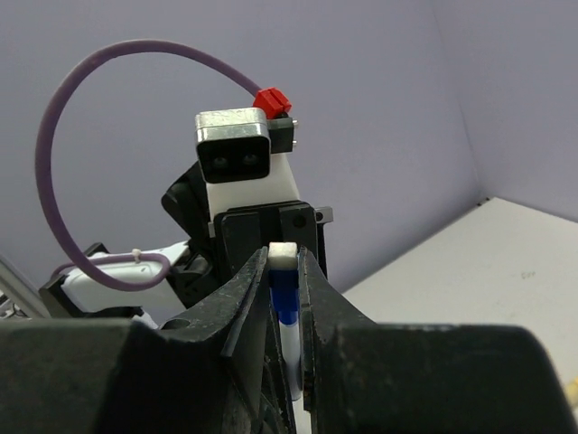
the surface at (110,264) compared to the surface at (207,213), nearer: The surface at (207,213).
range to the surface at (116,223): 70 centimetres.
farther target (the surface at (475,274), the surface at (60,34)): The surface at (475,274).
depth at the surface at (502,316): 62 centimetres.
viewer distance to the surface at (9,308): 64 centimetres.
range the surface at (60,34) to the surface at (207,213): 53 centimetres.
